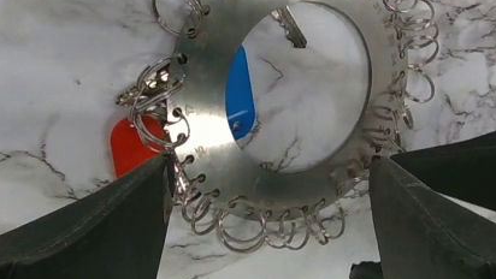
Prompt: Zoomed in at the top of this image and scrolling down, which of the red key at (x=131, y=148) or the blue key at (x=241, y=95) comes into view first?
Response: The blue key.

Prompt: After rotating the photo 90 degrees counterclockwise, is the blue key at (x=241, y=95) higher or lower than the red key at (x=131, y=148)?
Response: Higher.

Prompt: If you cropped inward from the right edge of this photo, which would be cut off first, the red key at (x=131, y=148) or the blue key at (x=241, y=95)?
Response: The blue key.

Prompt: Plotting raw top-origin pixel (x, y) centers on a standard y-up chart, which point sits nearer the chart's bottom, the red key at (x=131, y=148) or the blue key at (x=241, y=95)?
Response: The blue key.

